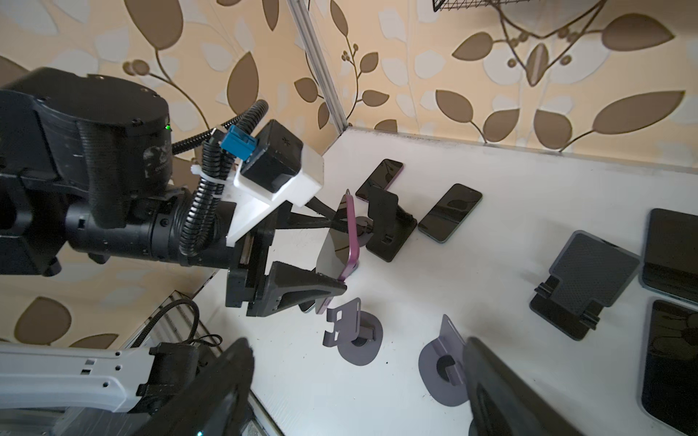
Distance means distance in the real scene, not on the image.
The straight-line distance between the point at column 220, row 249 and the point at column 140, row 108 is 11 cm.
The depth of the grey round-footed phone stand at pixel column 353, row 332 is 36 cm.
The depth of the black textured stand at pixel column 589, row 278 is 31 cm.
The distance from the camera to the white table at pixel column 491, row 294 is 42 cm.
The z-distance from the camera to the purple-edged phone at pixel column 353, row 234 is 24 cm.
In this image, the depth of the point at column 140, row 108 is roughly 17 cm.
Along the camera's viewing axis, the point at column 372, row 44 is 65 cm out.
